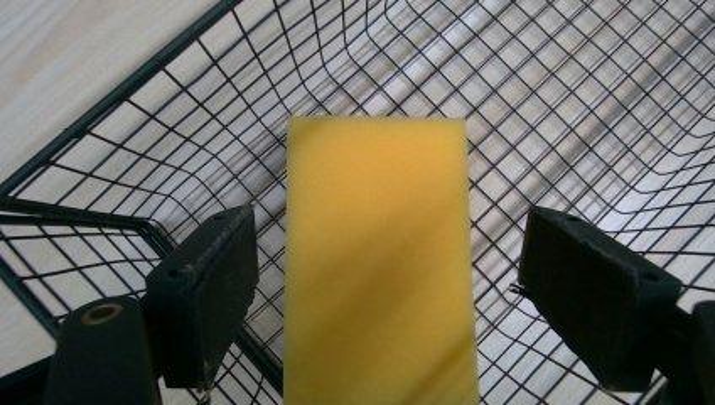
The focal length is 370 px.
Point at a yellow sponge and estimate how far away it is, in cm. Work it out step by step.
Location: (380, 341)
Endpoints: (287, 260), (469, 260)
Span in pixels = 469 - 287 = 182 px
Actual span: about 6.6 cm
Distance from the camera = focal length * actual span / span in pixels = 370 * 6.6 / 182 = 13.4 cm
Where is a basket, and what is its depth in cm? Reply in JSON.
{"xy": [577, 80], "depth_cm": 17.6}
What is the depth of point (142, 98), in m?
0.171
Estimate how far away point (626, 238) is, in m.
0.169
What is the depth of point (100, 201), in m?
0.166
